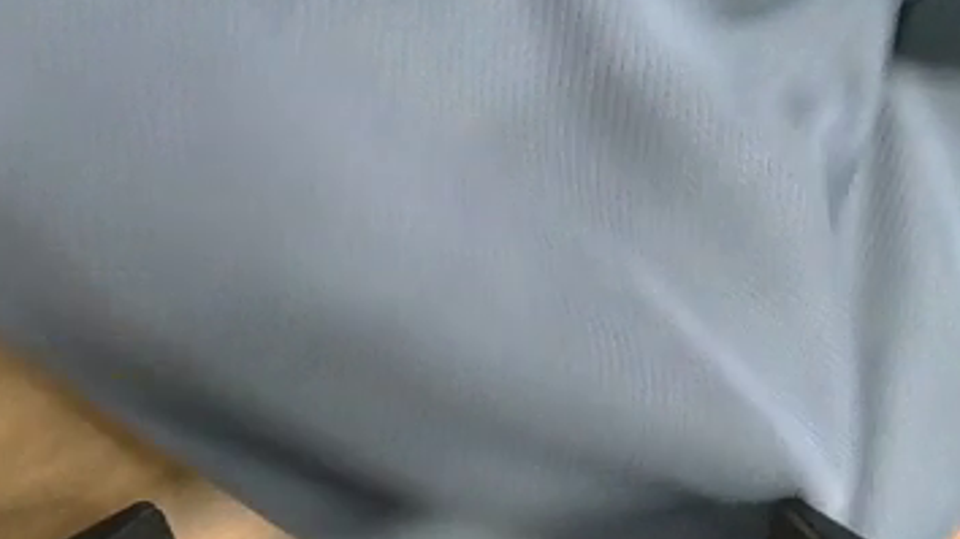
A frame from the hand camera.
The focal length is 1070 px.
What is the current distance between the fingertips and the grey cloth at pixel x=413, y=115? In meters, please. about 0.056 meters
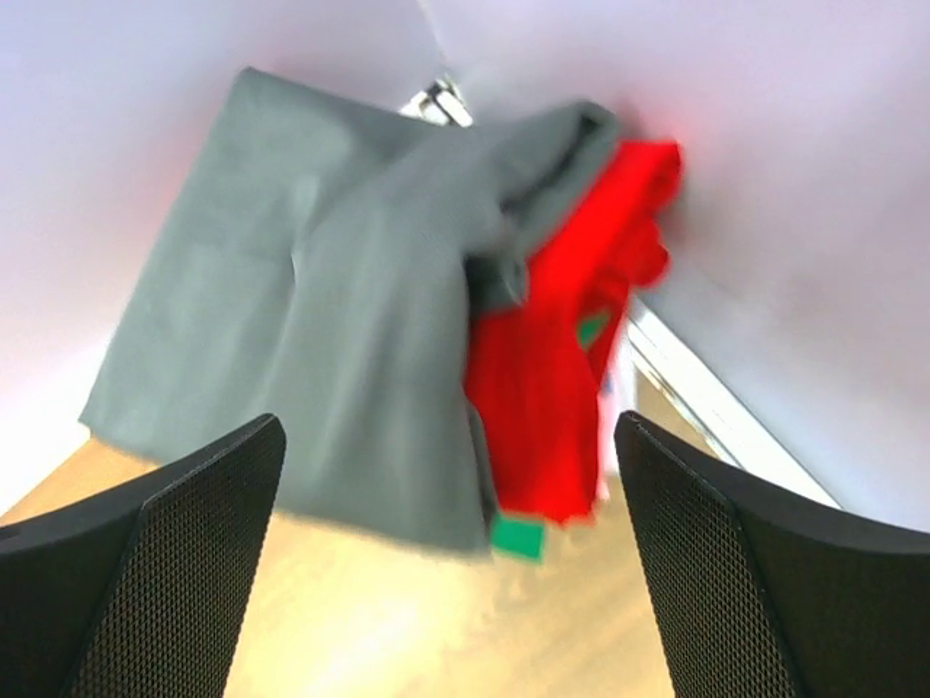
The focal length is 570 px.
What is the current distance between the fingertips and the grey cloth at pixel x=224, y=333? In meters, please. about 0.160 meters
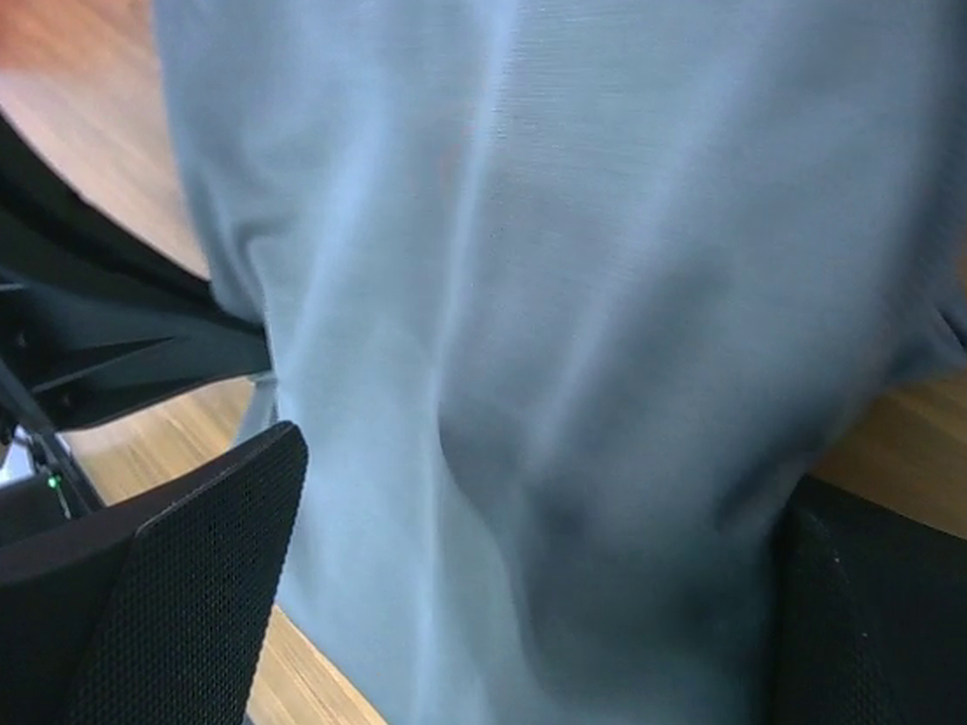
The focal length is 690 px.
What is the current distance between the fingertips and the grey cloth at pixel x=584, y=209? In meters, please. about 0.053 meters
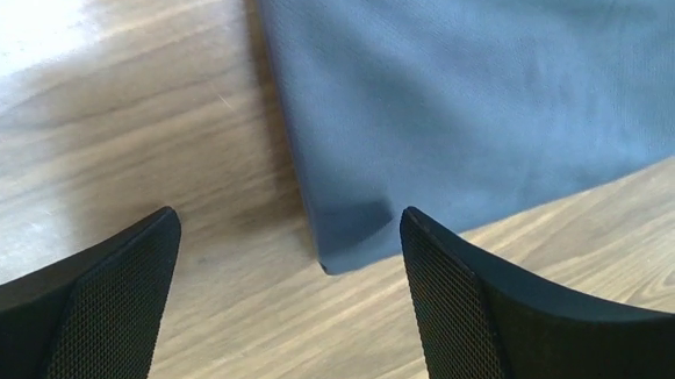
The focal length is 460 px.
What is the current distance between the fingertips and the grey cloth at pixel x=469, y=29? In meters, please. about 0.085 meters
